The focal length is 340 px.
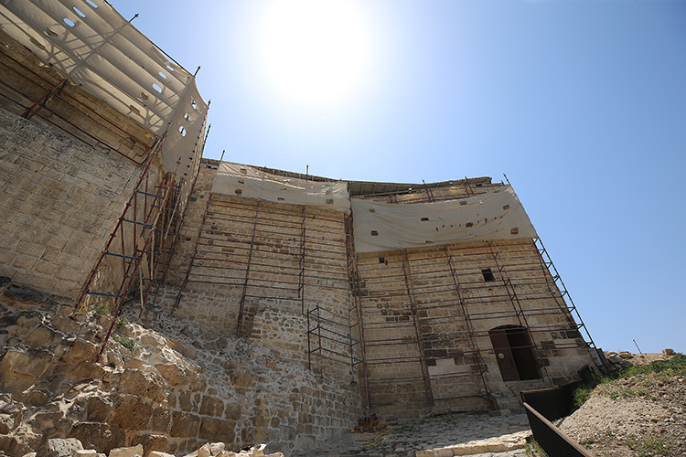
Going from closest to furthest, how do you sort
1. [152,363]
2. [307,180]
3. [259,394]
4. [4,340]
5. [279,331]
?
[4,340]
[152,363]
[259,394]
[279,331]
[307,180]

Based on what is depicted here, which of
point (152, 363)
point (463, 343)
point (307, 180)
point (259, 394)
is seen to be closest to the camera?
point (152, 363)

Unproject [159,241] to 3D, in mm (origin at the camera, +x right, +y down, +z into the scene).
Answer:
(-4400, 318, 8273)

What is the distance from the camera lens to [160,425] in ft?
14.9

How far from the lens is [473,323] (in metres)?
9.70

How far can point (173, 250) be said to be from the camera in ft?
30.2

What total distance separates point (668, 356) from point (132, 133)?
13.3 m

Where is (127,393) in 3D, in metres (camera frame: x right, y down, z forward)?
(-2.73, 2.09, 4.37)

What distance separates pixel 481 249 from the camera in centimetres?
1116

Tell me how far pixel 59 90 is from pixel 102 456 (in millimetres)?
6609

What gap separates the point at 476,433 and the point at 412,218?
21.6ft

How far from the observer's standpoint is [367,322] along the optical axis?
9859mm

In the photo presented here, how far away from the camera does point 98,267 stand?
5062mm

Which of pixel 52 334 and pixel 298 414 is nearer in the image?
pixel 52 334

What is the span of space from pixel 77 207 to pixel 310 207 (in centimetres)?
689

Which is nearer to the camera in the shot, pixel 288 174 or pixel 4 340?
pixel 4 340

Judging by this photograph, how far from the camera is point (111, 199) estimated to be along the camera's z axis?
5.62 meters

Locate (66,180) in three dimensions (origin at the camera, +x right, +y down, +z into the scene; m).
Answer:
(-4.29, -0.74, 5.34)

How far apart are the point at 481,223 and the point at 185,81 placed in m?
9.50

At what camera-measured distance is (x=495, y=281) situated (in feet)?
34.2

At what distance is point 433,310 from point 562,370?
11.5ft

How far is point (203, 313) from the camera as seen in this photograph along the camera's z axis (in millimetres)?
8055

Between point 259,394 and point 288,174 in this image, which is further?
point 288,174
